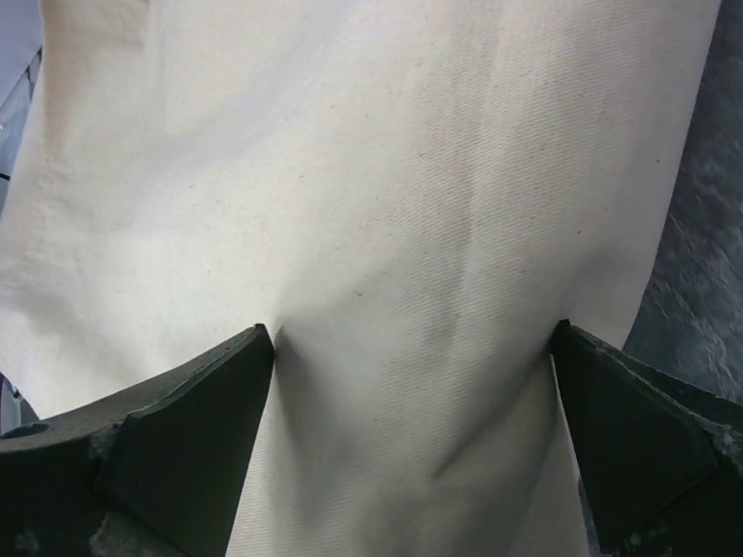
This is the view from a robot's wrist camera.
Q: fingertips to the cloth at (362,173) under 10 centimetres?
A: Yes
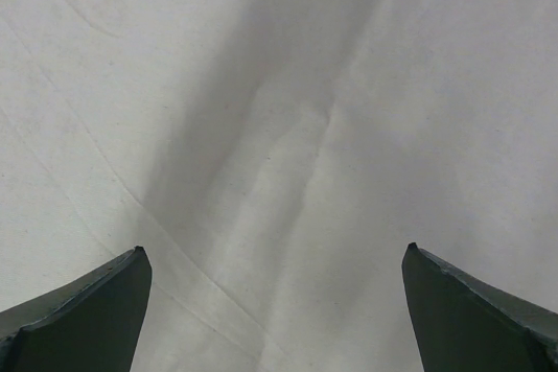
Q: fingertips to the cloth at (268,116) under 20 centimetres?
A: Yes
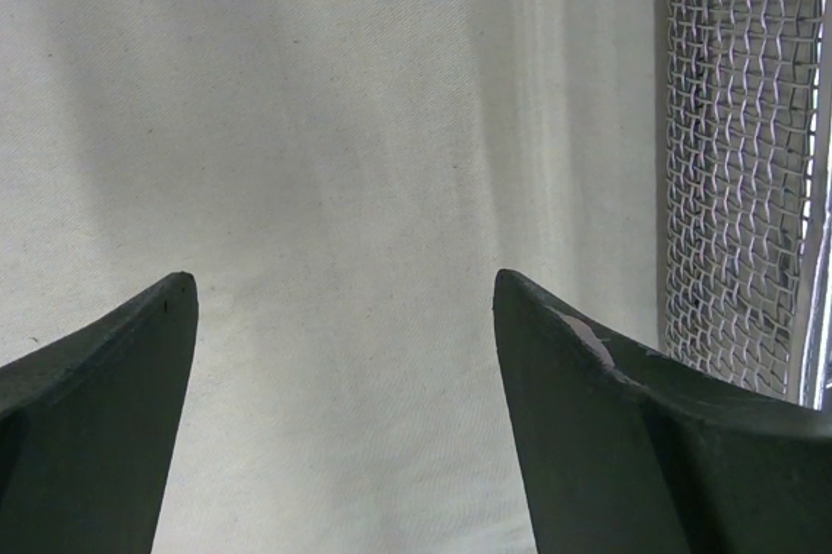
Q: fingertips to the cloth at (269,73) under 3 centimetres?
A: No
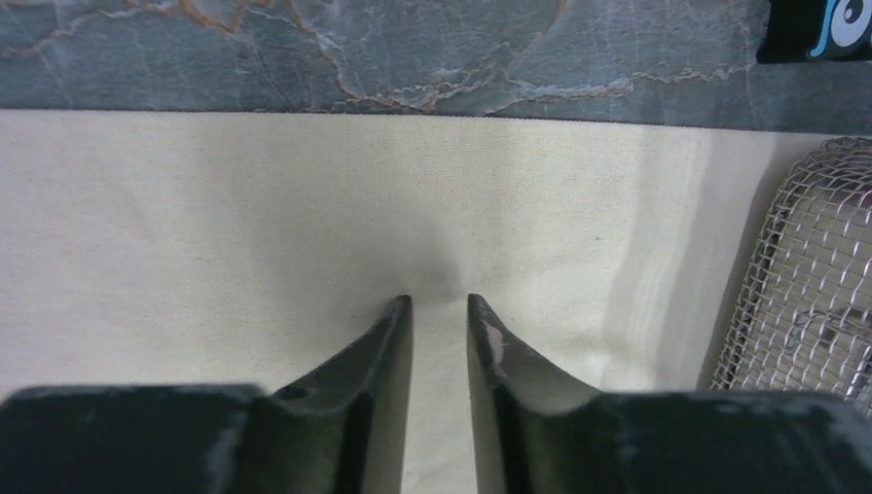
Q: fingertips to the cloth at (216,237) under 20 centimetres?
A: Yes
